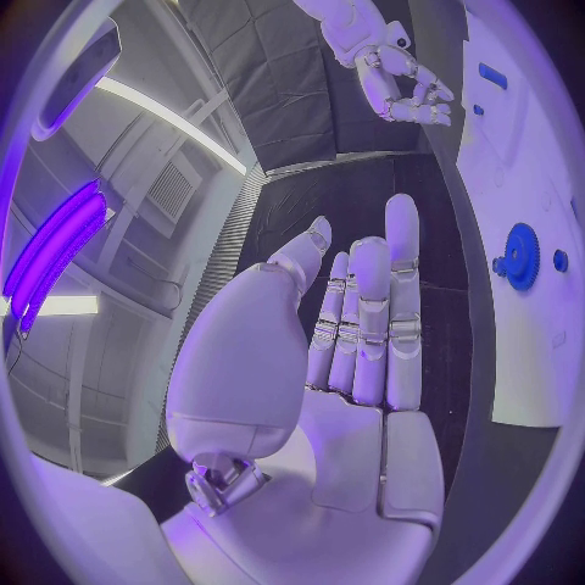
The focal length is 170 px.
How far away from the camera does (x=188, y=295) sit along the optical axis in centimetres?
118.5

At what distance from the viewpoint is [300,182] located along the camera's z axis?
1096 mm

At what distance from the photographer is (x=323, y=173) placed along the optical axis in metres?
1.04

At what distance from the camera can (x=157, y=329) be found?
3.714 ft

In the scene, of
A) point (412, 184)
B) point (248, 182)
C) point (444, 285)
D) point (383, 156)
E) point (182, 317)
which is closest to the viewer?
point (444, 285)

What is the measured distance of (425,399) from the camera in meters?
0.48

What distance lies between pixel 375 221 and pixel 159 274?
6.160 feet

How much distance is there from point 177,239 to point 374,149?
189.7 centimetres

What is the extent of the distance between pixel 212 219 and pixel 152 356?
1.17 metres

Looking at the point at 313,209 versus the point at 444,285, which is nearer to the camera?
the point at 444,285

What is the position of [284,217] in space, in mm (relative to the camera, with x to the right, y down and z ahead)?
(-69, -400, 1029)

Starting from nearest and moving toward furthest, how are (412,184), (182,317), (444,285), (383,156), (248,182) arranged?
(444,285) < (412,184) < (383,156) < (182,317) < (248,182)

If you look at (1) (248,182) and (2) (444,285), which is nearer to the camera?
(2) (444,285)

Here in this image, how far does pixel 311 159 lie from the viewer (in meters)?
1.08

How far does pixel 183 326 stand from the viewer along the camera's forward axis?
1.09m

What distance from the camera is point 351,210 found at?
2.781 ft

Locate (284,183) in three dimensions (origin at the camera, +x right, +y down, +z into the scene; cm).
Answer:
(-8.3, -68.8, 117.0)

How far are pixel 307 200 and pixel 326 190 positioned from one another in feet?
0.42

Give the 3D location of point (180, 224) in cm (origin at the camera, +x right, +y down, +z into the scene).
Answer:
(-120.6, -58.9, 144.4)

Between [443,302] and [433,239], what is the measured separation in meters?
0.26

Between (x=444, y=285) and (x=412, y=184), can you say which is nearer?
(x=444, y=285)

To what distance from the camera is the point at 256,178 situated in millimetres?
1396

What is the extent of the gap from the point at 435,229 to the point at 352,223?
0.45m
